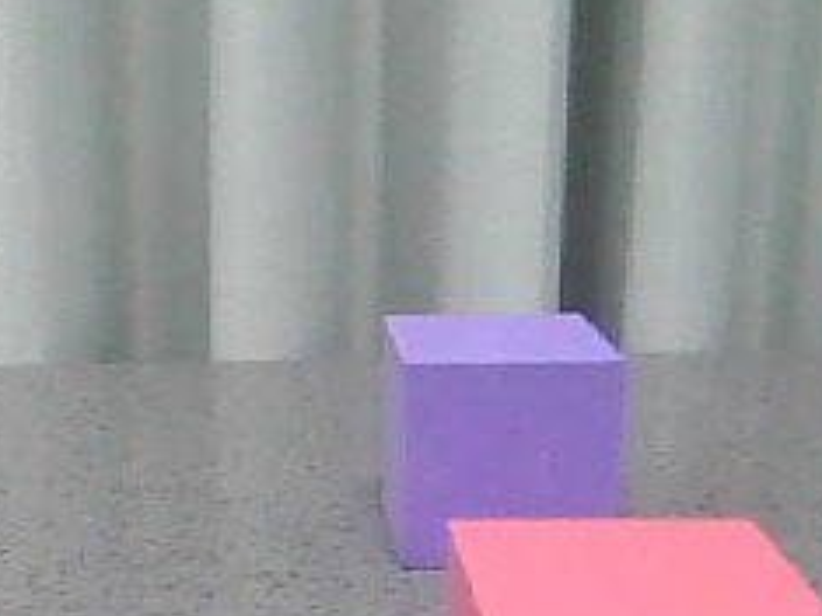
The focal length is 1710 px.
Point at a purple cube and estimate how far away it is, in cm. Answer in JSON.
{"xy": [505, 404], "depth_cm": 47.2}
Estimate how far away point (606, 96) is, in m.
0.720
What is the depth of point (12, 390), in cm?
68.5
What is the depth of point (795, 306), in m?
0.758
